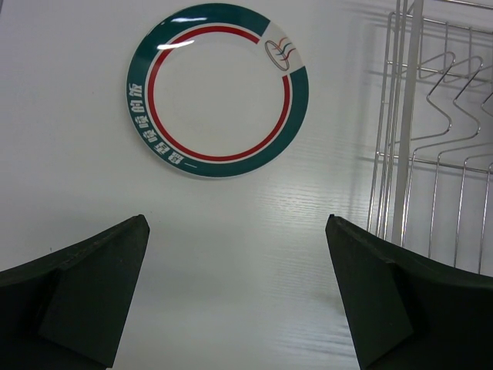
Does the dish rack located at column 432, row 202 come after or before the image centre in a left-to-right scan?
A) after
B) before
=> A
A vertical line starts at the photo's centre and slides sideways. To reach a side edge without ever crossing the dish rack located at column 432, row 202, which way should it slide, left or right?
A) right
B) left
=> B
